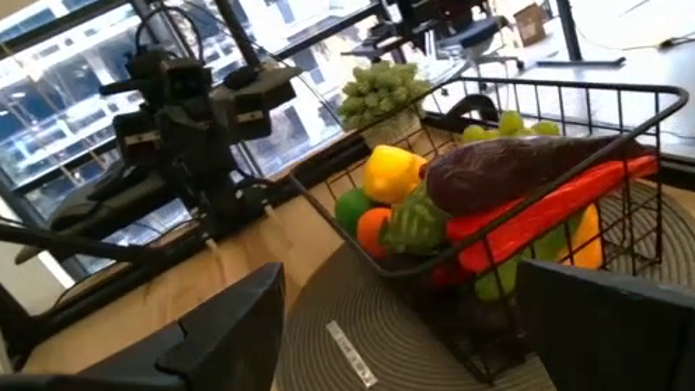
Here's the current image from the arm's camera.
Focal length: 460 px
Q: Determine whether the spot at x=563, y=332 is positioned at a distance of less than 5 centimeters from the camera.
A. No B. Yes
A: A
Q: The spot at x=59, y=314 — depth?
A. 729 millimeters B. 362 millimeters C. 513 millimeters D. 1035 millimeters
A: A
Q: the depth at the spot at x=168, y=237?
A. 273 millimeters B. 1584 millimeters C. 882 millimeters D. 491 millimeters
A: C
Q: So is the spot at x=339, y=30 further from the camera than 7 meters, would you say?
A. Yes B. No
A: B
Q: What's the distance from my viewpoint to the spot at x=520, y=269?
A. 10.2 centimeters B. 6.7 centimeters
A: A
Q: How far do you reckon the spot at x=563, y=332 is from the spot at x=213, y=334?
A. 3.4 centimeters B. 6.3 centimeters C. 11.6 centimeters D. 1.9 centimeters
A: B
